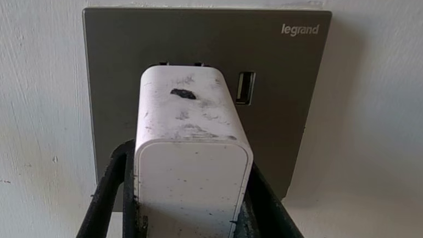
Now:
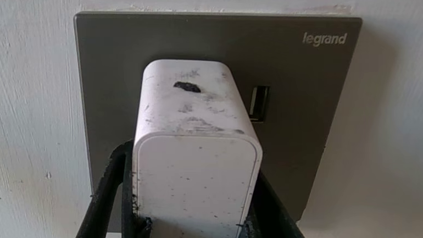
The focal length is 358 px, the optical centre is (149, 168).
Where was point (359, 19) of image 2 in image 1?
[329, 12]
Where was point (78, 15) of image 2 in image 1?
[86, 9]
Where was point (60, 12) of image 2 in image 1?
[69, 7]
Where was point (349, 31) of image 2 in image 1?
[321, 22]
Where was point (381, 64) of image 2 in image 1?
[351, 53]
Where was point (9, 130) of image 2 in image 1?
[20, 117]
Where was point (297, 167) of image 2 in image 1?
[281, 146]
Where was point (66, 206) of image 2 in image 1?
[70, 189]
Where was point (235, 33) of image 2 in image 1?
[223, 25]
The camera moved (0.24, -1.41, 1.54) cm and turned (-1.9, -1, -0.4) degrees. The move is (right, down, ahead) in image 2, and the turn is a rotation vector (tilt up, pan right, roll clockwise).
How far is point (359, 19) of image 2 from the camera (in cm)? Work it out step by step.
In image 1: (329, 12)
Lens distortion: small
Corrected for the turn = (329, 12) rotated by (1.9, 1, 0.4) degrees = (341, -3)
Shift in y = -3 − 19 = -22 px
Pixels from centre = -3 − 168 = -171 px
Depth = (focal length × move down − pixels from centre × move ahead) / shift = (358 × (-1.41) − (-171) × 1.54) / (-22) = (-504.78 − (-263.34)) / (-22) = -241.44 / (-22) = 11.0 cm
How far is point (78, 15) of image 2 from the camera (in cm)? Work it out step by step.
In image 1: (86, 9)
Lens distortion: small
Corrected for the turn = (86, 9) rotated by (1.9, 1, 0.4) degrees = (93, -5)
Shift in y = -5 − 15 = -20 px
Pixels from centre = -5 − 168 = -173 px
Depth = (focal length × move down − pixels from centre × move ahead) / shift = (358 × (-1.41) − (-173) × 1.54) / (-20) = (-504.78 − (-266.42)) / (-20) = -238.36 / (-20) = 11.9 cm
